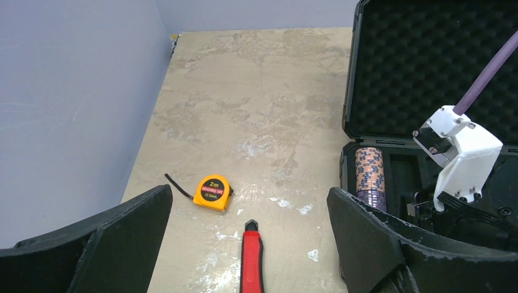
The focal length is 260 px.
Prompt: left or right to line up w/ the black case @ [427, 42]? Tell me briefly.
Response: Right.

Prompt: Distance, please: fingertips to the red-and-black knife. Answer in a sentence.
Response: The red-and-black knife is 27.2 cm away.

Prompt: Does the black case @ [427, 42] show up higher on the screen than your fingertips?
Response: Yes.

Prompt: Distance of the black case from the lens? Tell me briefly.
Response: Maybe 38.1 cm.

